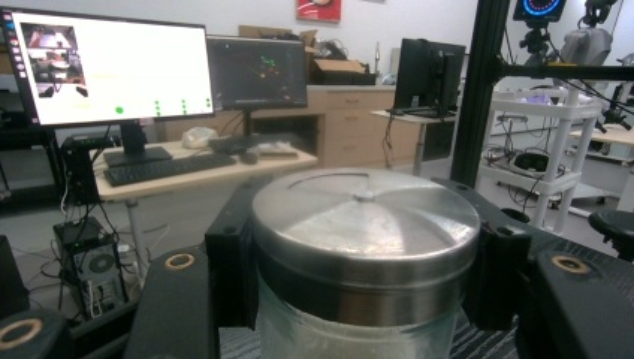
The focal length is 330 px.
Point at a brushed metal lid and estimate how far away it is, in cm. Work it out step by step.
Pixel: (367, 232)
Edges: (259, 247), (474, 247)
Size in the image = 474 - 259 = 215 px
Physical size ≈ 4.8 cm
Distance from the camera = focal length · physical size / size in the image = 330 · 4.8 / 215 = 7.4 cm
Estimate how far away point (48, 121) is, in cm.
104.7
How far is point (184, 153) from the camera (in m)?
1.338
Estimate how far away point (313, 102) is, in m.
2.668
